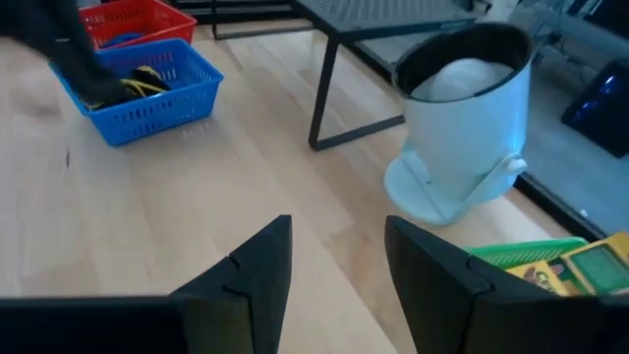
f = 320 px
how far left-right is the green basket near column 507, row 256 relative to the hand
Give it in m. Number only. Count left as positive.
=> -0.167
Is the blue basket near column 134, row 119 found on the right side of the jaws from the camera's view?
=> no
